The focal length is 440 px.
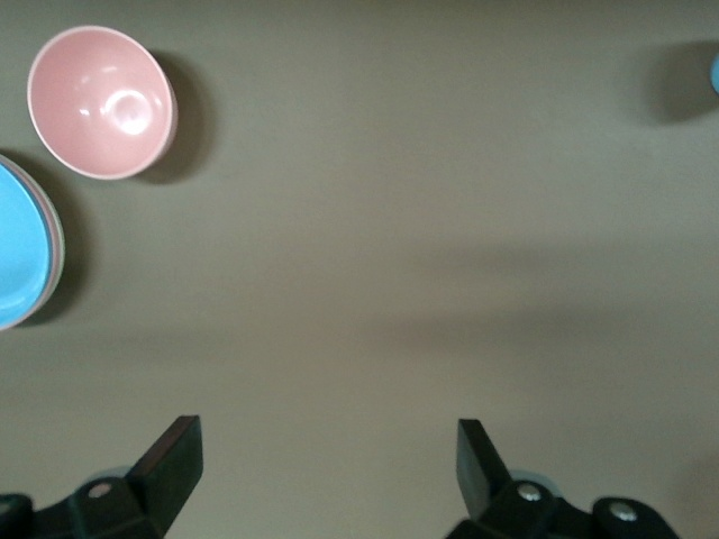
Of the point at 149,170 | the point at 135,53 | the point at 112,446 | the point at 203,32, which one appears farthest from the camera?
the point at 112,446

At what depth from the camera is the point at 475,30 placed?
434mm

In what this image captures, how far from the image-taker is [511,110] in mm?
448

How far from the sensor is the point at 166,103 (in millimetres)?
401

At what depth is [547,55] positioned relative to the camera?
17.21 inches

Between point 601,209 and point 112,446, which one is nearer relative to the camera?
point 601,209

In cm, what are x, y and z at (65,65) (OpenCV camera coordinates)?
(-28.5, -19.8, 41.4)

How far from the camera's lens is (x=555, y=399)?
508 mm

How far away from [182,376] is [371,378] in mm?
223

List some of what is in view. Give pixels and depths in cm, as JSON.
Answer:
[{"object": "small pink bowl", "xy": [102, 103], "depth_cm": 44.4}]

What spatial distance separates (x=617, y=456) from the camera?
1.713 ft

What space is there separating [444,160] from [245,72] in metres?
0.23

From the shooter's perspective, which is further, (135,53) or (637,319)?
(637,319)

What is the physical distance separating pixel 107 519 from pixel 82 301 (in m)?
0.48

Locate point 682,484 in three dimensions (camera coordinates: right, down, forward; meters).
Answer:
(0.392, 0.261, 0.528)

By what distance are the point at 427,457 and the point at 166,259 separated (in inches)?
15.10

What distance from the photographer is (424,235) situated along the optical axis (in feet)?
1.55

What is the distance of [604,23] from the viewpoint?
430 millimetres
